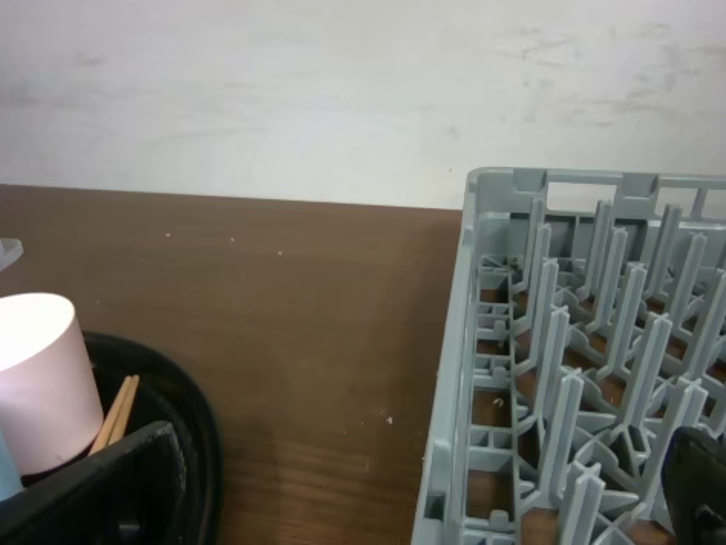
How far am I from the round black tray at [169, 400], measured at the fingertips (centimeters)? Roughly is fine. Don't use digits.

twenty-nine centimetres

